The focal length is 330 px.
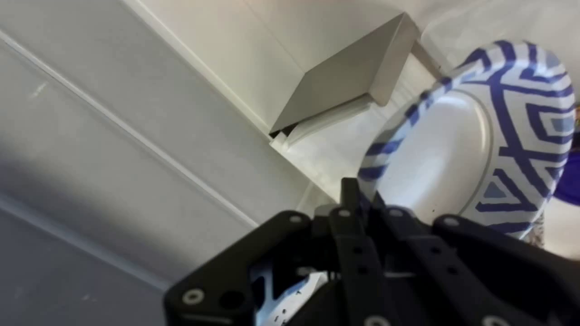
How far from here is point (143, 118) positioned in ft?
1.365

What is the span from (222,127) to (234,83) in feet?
0.237

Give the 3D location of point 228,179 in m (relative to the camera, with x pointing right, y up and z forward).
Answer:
(-0.092, -0.022, 0.478)

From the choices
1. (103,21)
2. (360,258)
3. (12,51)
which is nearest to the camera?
(360,258)

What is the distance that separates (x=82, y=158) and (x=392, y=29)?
1.180 feet

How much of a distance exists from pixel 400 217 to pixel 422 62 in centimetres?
28.5

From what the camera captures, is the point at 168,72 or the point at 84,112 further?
the point at 168,72

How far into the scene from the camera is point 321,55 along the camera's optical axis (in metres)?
0.424

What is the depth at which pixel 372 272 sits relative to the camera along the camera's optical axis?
0.088 m

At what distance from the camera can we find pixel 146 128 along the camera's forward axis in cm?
41.7

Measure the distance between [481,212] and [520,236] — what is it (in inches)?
0.95

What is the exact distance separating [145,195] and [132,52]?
0.594 ft

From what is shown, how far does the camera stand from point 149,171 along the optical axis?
413 mm

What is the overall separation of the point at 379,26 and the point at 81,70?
13.24 inches

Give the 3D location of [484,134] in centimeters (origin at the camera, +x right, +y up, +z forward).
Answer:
(11.4, 1.8, 19.8)

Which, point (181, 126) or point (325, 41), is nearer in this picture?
point (325, 41)

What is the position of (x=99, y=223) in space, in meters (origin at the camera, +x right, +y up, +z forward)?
(-0.217, -0.067, 0.375)

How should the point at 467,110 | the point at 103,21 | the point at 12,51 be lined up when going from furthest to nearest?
the point at 103,21, the point at 12,51, the point at 467,110

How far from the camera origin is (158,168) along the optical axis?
0.420m

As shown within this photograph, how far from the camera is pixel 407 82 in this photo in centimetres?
37.9

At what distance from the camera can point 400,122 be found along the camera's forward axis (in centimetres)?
13.2

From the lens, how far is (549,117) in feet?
0.573

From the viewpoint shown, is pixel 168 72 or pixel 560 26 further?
pixel 168 72
